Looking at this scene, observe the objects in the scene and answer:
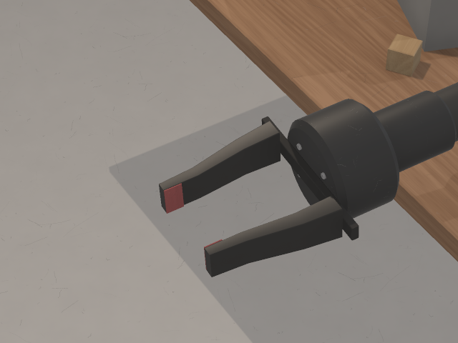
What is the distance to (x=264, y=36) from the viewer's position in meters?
1.611

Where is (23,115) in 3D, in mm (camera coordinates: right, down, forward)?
(-358, -98, 2457)

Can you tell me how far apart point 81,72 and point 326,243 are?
595 mm

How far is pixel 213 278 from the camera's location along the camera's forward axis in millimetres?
2183

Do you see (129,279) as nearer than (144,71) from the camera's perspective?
Yes

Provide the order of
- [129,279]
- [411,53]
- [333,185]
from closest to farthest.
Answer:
[333,185], [411,53], [129,279]

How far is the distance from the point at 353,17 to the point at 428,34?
0.335ft

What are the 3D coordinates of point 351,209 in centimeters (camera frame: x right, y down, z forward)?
(8.7, 2.7, 100.4)

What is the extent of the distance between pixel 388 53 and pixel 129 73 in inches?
41.47

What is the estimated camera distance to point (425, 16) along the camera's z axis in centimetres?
157.4

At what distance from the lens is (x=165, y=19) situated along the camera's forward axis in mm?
2665

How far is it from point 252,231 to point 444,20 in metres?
0.670

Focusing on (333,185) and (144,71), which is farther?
(144,71)

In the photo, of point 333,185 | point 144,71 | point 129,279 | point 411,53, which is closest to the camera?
point 333,185

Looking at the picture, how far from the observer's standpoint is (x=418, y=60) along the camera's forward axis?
157.5 centimetres

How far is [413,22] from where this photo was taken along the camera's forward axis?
1.619m

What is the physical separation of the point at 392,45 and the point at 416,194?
208 millimetres

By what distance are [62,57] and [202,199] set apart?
1.475 ft

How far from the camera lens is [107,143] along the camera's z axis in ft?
7.893

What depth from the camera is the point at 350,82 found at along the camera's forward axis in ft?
5.096

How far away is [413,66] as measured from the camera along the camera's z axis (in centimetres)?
155.5

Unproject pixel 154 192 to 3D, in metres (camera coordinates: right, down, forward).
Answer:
(-0.122, 0.035, 2.321)
